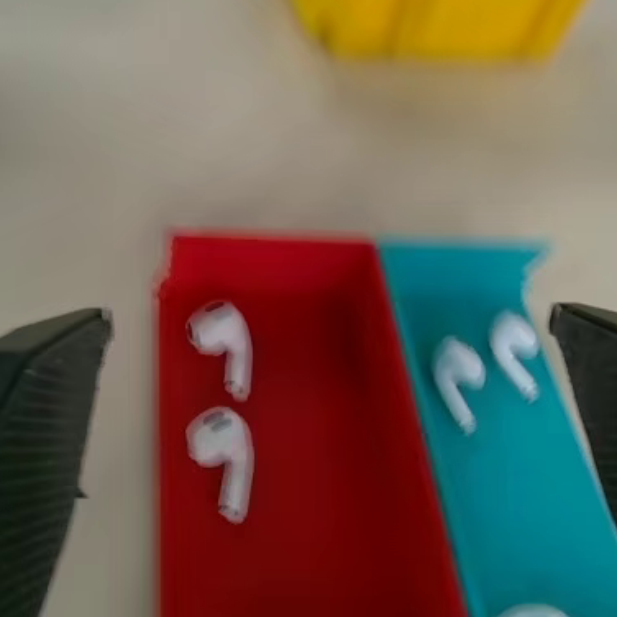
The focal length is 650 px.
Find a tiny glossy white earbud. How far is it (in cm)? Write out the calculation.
Pixel: (458, 365)
Edges: (459, 340), (459, 424)
Size in pixels = 424 - 340 = 84 px
Physical size ≈ 3.3 cm
Distance = focal length × physical size / size in pixels = 650 × 3.3 / 84 = 25.5 cm
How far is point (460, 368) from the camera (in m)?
0.25
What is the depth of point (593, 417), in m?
0.09
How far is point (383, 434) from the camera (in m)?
0.23
